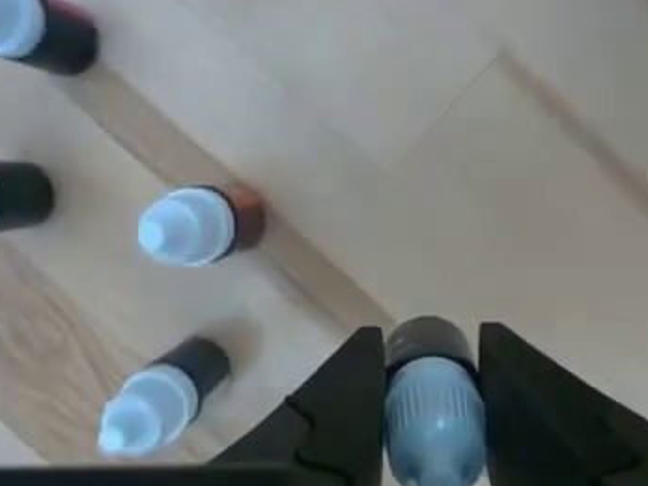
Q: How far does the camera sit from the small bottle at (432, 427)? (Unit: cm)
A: 8.6 cm
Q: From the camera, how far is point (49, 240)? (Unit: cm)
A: 18.7 cm
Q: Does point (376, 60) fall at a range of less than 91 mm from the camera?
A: no
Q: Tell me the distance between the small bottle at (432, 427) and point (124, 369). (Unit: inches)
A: 5.0 in
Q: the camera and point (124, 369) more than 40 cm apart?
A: no
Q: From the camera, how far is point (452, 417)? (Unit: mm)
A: 87 mm
